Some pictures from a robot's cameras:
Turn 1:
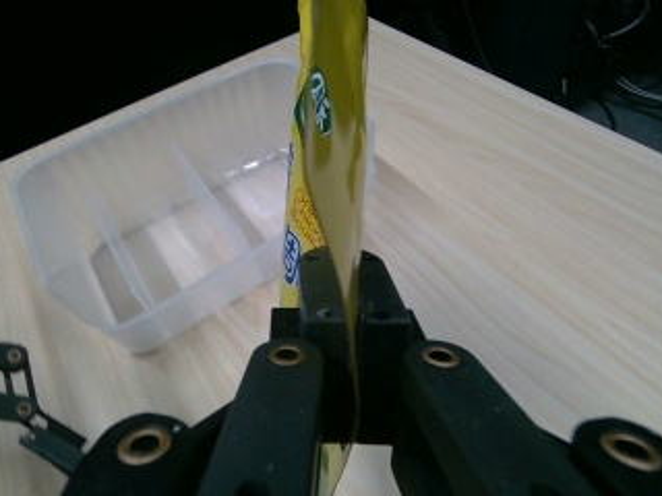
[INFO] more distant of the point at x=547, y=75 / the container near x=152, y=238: the point at x=547, y=75
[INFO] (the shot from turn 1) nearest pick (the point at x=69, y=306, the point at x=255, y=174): the point at x=69, y=306
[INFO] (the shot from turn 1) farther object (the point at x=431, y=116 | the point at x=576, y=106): the point at x=576, y=106
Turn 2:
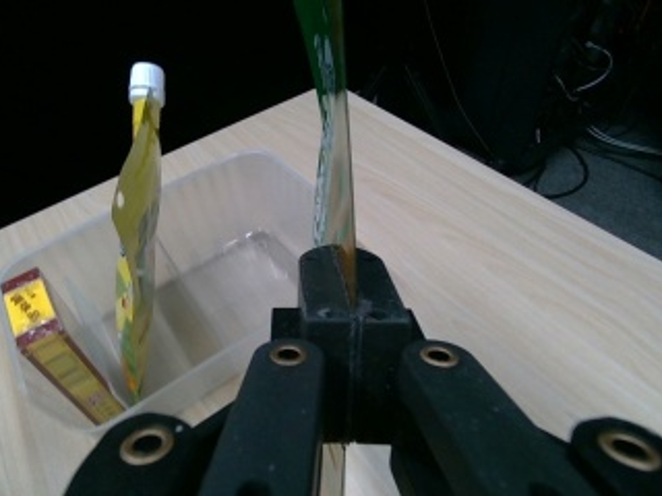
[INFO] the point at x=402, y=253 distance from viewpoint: 16.8 inches
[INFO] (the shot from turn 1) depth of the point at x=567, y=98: 57.9 inches
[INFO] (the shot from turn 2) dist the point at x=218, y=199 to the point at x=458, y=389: 14.4 inches
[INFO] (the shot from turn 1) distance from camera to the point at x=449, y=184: 15.7 inches
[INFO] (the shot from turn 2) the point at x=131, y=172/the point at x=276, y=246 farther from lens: the point at x=276, y=246
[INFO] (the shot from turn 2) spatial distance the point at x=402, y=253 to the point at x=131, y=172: 11.1 inches
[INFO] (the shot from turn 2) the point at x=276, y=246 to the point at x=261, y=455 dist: 15.3 inches
